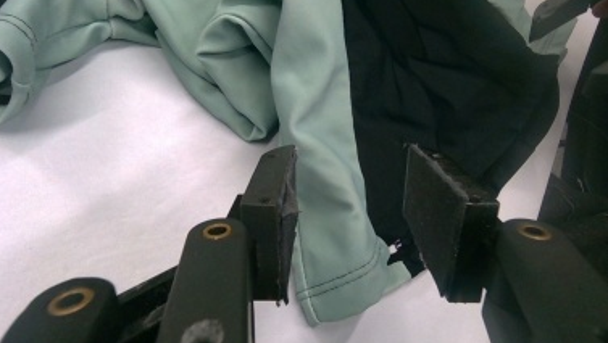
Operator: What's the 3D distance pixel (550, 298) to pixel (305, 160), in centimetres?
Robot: Somewhere around 9.7 centimetres.
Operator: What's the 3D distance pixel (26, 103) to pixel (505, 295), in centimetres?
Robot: Somewhere around 18.2 centimetres.
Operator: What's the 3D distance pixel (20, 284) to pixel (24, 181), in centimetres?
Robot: Somewhere around 3.9 centimetres.
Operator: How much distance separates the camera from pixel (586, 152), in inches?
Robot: About 29.7 inches.
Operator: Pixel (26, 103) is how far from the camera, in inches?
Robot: It's 5.8 inches away.
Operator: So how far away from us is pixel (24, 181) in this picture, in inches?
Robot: The camera is 5.4 inches from pixel (24, 181).
